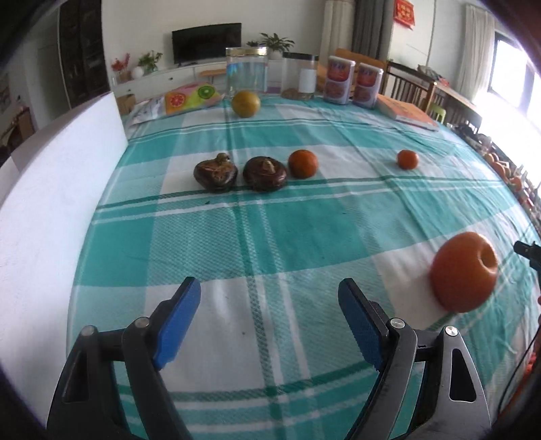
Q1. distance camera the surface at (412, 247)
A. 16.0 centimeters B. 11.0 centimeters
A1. A.

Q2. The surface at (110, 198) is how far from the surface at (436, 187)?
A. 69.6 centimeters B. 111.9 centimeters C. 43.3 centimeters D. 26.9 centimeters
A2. C.

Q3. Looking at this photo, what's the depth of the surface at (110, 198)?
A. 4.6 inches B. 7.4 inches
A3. B.

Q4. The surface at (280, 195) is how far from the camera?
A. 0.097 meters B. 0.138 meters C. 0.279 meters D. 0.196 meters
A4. D.

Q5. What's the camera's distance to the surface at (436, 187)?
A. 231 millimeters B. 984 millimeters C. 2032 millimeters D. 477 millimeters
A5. A.

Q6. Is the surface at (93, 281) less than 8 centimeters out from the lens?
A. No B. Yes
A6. A.

